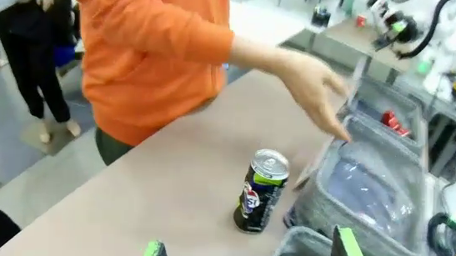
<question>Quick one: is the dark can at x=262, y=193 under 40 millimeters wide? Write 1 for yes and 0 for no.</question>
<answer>0</answer>
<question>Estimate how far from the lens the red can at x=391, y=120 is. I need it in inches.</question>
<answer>27.9 inches.</answer>
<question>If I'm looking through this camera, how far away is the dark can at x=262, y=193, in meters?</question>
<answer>Maybe 0.423 meters.</answer>
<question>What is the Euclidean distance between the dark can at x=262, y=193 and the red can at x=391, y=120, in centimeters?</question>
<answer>They're about 55.2 centimeters apart.</answer>
